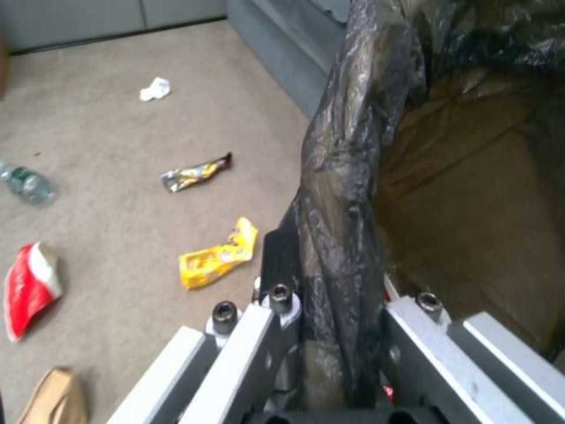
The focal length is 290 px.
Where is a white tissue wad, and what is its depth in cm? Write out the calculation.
Location: (155, 89)
Edge pixels: (140, 91), (170, 85)
Size in pixels = √((170 − 140)² + (91 − 85)²) = 31 px
Physical size ≈ 10.6 cm
Distance from the camera = focal length × physical size / size in pixels = 290 × 10.6 / 31 = 99.2 cm
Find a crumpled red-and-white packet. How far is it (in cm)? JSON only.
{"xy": [29, 289], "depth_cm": 55.3}
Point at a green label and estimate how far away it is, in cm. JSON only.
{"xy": [18, 176], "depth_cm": 72.0}
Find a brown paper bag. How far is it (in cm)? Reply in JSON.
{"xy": [52, 400], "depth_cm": 44.7}
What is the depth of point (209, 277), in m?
0.60
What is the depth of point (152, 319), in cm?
55.3
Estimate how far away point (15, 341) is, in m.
0.52
